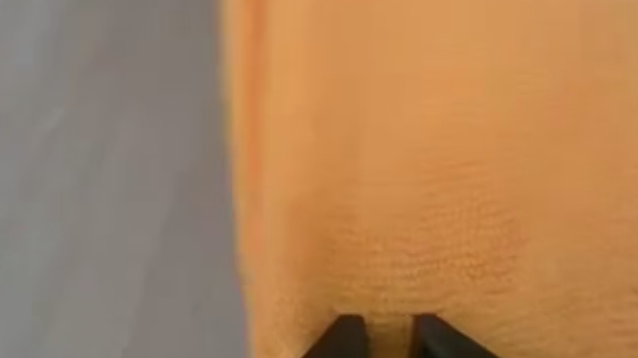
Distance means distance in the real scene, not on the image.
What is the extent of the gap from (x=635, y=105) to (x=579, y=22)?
0.023 m

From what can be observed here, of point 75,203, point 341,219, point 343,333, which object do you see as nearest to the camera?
point 343,333

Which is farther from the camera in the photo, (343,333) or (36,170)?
(36,170)

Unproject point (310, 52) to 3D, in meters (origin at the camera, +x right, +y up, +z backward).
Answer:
(-0.002, 0.026, -0.136)

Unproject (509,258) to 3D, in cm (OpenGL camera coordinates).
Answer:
(3.4, -1.4, -11.3)

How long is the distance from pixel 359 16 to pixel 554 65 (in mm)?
42

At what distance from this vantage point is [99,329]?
0.126 metres

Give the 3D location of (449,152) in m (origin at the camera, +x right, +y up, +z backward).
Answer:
(0.025, 0.005, -0.124)

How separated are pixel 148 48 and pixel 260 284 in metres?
0.075

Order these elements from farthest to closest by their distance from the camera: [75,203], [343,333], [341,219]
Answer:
[75,203]
[341,219]
[343,333]

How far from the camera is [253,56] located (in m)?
0.142

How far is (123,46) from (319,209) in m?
0.076

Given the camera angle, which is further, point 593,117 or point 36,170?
point 36,170

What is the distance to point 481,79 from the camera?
0.132 metres

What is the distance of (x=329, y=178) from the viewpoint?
0.122 meters

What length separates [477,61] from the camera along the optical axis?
0.441ft

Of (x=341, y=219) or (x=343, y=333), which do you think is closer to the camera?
(x=343, y=333)

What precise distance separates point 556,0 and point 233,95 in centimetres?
7.5

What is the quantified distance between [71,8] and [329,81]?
0.081 m

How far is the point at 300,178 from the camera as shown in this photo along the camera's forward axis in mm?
122

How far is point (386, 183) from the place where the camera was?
0.397ft

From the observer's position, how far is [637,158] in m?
0.121

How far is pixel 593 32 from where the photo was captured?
0.448 ft
